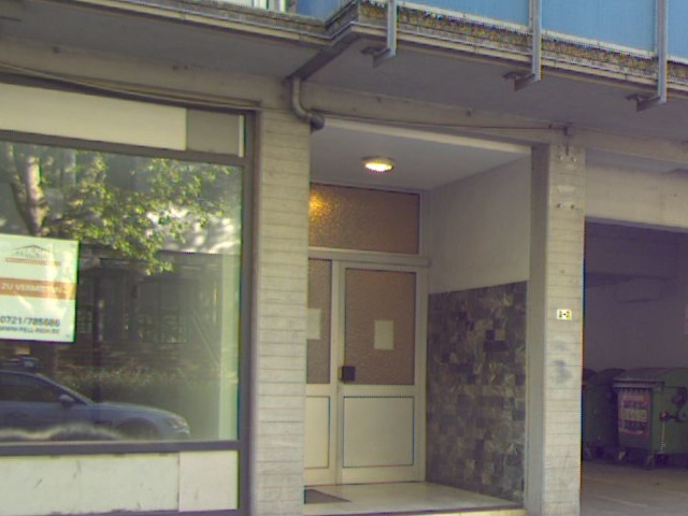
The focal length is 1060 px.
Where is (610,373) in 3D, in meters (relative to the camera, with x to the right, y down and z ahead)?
(4.08, 1.68, 15.81)

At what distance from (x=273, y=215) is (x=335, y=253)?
2822 mm

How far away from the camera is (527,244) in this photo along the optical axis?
9.56 metres

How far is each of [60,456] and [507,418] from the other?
3.92 meters

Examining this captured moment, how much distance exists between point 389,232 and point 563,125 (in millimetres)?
2860

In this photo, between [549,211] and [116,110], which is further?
[549,211]

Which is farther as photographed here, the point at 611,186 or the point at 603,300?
the point at 603,300

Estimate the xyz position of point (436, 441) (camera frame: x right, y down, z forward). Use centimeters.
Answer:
(99, 186, 1121)

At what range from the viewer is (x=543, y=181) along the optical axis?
30.8 feet

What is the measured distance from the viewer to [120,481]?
8.07 m

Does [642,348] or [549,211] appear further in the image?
[642,348]

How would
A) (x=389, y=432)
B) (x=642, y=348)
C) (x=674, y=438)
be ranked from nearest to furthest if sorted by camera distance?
1. (x=389, y=432)
2. (x=674, y=438)
3. (x=642, y=348)

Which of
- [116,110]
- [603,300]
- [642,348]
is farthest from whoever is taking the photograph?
[603,300]

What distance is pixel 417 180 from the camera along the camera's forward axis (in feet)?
38.3

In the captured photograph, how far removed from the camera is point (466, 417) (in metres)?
10.9

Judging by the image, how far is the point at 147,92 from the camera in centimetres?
840

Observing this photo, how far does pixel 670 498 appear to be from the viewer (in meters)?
10.5

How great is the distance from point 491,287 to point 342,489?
2664mm

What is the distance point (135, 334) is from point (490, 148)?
202 inches

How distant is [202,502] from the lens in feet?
26.9

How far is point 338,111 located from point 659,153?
3.20 m

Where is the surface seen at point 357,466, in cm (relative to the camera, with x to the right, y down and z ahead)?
(14, 211, 1122)

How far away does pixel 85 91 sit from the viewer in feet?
27.1
